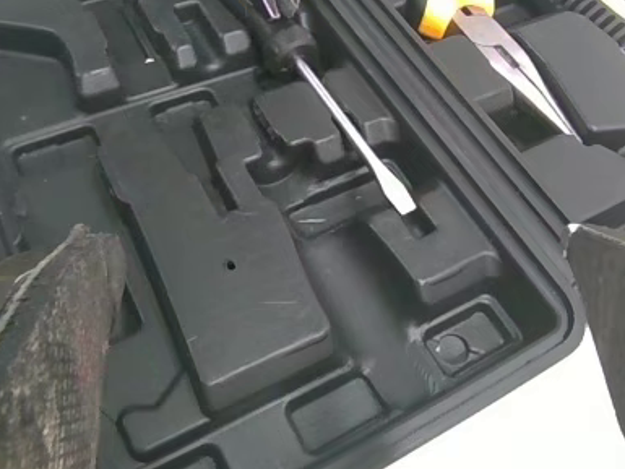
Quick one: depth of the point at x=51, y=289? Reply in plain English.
About 0.071 m from the camera.
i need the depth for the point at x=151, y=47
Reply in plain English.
I'd estimate 0.235 m.
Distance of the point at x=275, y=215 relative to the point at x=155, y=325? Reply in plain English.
Just about 0.048 m.
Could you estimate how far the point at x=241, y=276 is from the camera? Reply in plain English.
Approximately 0.184 m.
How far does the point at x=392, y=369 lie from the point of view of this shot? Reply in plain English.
That's 0.182 m.
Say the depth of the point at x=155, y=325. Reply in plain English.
Its depth is about 0.180 m.
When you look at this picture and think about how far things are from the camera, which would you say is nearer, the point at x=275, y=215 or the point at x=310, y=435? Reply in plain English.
The point at x=310, y=435 is closer to the camera.
